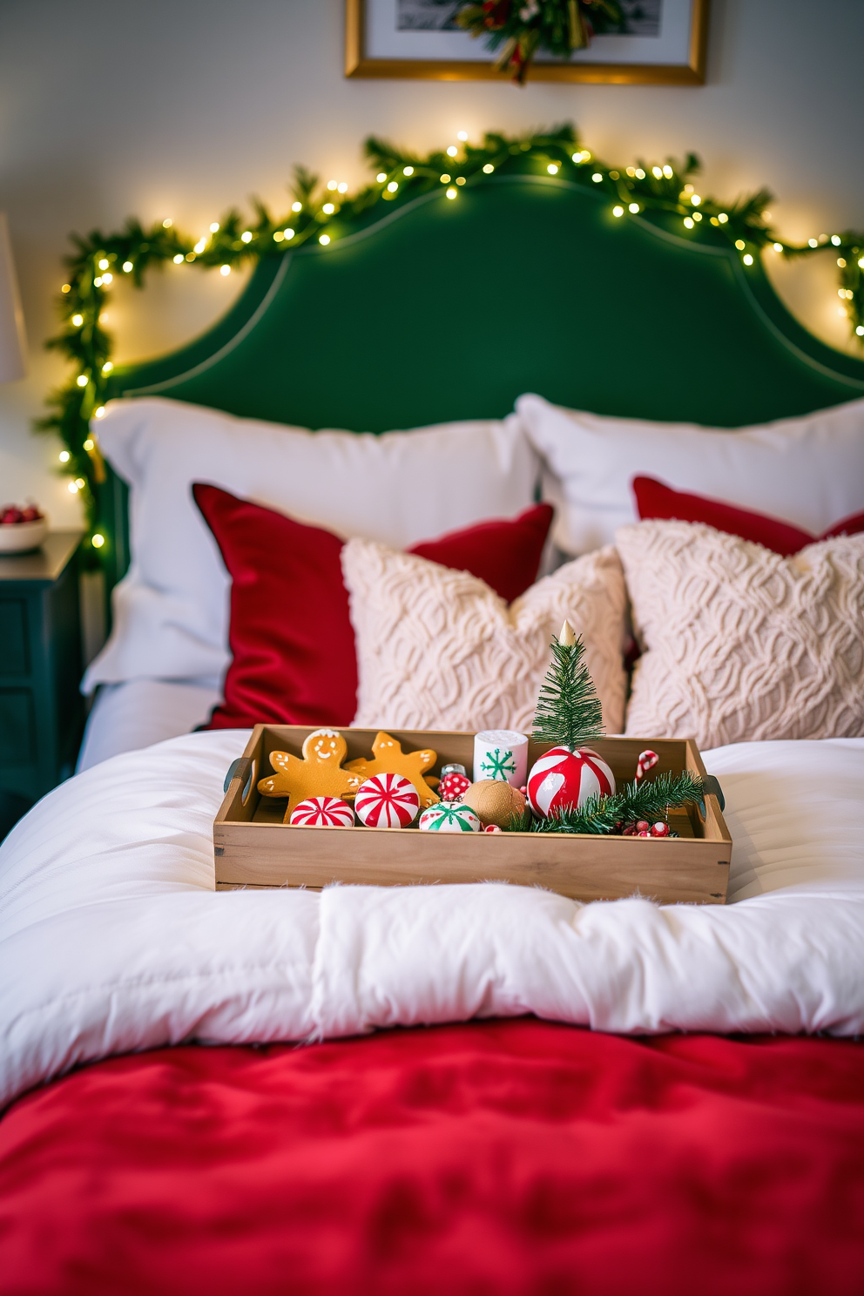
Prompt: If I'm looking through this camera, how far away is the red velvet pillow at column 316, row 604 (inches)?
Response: 63.4 in

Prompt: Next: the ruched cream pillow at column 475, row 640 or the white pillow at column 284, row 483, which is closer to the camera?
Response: the ruched cream pillow

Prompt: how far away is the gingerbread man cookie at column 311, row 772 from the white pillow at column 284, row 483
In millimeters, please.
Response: 582 mm

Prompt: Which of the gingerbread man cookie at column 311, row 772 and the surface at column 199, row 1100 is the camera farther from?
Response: the gingerbread man cookie at column 311, row 772

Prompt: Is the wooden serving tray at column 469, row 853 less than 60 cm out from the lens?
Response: no

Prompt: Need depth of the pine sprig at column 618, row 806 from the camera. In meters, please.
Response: 1.213 m

